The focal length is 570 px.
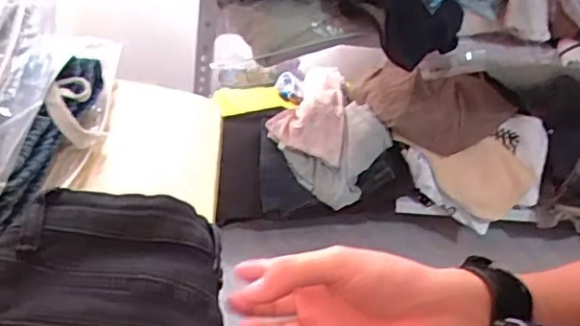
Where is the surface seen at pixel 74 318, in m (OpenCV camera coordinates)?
(-0.126, 0.091, 0.331)

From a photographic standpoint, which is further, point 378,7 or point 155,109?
point 378,7

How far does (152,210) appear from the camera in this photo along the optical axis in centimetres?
38.6

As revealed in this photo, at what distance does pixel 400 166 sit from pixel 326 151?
0.608ft

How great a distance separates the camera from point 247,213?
1317 mm

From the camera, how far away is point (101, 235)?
0.377 metres

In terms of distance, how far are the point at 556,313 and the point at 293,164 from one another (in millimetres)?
972

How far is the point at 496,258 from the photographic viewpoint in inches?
61.42

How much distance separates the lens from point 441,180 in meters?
1.342

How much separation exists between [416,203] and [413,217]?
0.065 meters

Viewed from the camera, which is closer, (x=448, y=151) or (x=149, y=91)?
(x=149, y=91)

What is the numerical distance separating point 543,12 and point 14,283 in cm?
107.6

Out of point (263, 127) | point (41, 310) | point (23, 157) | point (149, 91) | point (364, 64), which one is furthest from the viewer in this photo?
point (364, 64)

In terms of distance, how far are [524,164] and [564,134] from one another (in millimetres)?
250

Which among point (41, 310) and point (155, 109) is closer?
point (41, 310)

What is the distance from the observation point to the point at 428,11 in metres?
1.048

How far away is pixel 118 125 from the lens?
0.641 metres

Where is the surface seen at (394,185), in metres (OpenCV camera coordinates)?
(0.253, 0.055, 1.378)

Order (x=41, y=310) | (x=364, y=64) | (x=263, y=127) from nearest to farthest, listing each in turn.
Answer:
(x=41, y=310), (x=263, y=127), (x=364, y=64)

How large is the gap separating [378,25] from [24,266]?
846 millimetres

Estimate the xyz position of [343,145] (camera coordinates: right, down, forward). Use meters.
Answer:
(0.129, -0.043, 1.379)

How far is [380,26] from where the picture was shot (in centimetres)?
105.2

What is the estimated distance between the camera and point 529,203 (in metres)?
1.434
